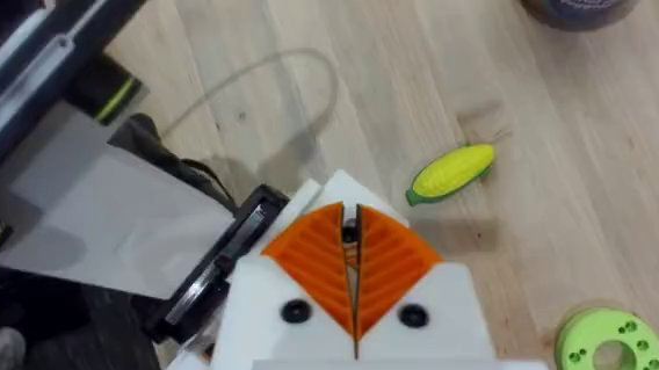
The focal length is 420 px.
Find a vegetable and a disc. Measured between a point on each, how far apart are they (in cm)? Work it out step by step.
Vegetable: at (450, 174), depth ≈ 38.6 cm
Disc: at (609, 347), depth ≈ 39.8 cm
Difference across the image ≈ 22.2 cm
Depth difference = 39.8 − 38.6 = 1.2 cm
Distance = √(difference across the image² + depth difference²) = √(22.2² + 1.2²) = 22.2 cm
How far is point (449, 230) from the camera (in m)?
0.413
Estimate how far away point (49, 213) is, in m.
0.153
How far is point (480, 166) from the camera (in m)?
0.391
